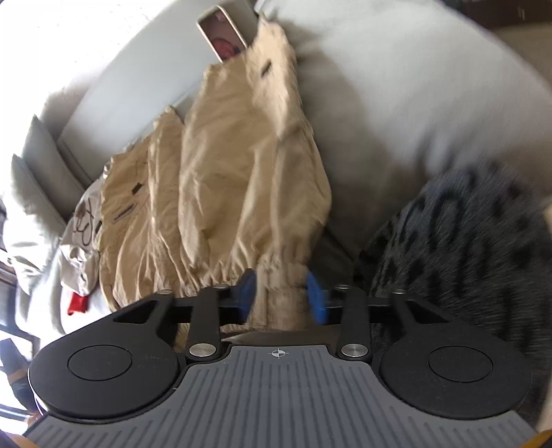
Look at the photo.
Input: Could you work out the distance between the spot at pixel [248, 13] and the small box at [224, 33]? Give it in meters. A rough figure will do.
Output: They're about 0.08 meters apart.
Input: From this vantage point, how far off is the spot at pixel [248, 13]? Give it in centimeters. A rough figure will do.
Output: Roughly 48 centimeters.
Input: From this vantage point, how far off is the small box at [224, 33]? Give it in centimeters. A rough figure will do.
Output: It's 50 centimeters away.
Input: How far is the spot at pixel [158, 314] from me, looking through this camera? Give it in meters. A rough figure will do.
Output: 0.07 meters, roughly.
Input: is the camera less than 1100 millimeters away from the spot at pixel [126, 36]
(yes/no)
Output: yes
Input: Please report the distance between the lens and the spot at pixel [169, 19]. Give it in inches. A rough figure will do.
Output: The spot at pixel [169, 19] sits about 20 inches away.
